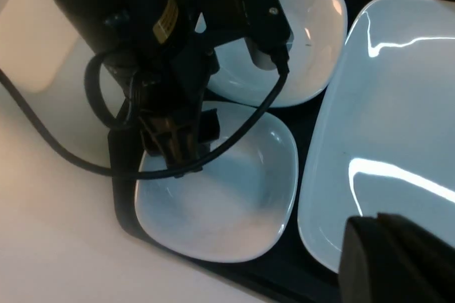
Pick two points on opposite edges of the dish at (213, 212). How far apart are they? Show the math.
True span: about 13.1 cm
Edge pixels: (156, 241), (297, 166)
Span in pixels = sqrt((297 - 156)^2 + (241 - 166)^2) = 160 px
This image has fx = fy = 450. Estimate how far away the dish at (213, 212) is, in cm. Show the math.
Distance = focal length * true span / span in pixels = 450 * 13.1 / 160 = 36.8 cm
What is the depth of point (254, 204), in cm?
37.3
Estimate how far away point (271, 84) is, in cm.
39.7
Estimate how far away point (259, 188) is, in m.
0.378
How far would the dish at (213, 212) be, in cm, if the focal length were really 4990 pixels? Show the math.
Distance = focal length * true span / span in pixels = 4990 * 13.1 / 160 = 408.6 cm
